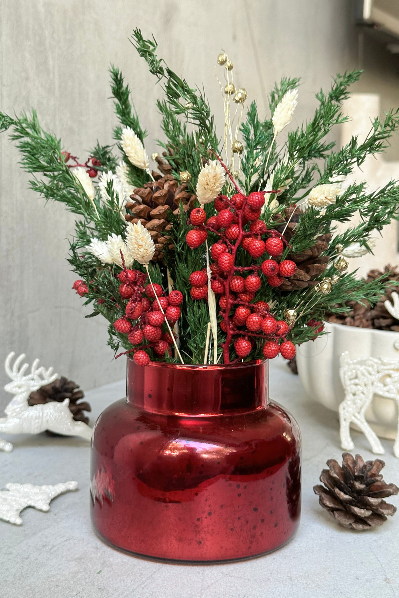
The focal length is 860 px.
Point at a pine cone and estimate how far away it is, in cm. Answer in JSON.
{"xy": [158, 207], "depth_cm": 58.6}
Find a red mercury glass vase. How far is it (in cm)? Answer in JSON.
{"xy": [196, 464], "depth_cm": 57.0}
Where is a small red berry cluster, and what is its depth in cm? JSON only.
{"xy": [233, 278], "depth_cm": 57.9}
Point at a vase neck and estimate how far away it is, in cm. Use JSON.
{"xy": [198, 388], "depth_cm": 58.7}
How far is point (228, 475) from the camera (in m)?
0.571
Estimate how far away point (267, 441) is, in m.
0.592
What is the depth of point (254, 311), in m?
0.591
